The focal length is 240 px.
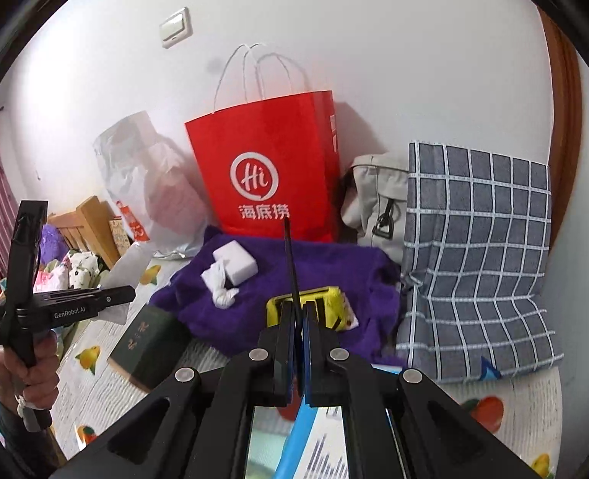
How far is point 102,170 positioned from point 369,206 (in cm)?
50.8

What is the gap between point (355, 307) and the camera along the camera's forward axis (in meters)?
0.312

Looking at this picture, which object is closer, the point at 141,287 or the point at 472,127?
the point at 472,127

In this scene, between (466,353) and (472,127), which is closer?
(466,353)

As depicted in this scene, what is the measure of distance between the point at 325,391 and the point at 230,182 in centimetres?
37.8

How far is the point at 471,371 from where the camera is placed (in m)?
0.182

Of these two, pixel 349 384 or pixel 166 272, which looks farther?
pixel 166 272

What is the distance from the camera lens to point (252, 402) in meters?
0.061

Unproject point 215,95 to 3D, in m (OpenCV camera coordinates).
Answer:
(-0.166, -0.304, 0.410)

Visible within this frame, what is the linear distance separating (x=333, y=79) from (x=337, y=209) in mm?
240

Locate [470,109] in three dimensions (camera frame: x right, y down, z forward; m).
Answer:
(0.315, -0.239, 0.287)

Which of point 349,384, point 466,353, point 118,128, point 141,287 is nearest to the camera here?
point 349,384

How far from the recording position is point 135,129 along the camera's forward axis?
313 mm

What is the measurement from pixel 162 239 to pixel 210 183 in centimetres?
15.8

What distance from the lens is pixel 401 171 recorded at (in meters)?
0.299

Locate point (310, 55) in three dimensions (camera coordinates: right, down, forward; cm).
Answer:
(2.7, -32.9, 32.6)

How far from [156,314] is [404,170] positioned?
1.347 ft

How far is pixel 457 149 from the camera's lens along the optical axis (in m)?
0.229

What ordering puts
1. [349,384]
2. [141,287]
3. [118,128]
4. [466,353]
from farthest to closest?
[141,287], [118,128], [466,353], [349,384]

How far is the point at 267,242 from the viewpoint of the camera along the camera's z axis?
16.97 inches

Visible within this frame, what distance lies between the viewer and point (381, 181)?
324 mm

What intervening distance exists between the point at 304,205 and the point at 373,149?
0.575 ft

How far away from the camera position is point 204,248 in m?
0.446
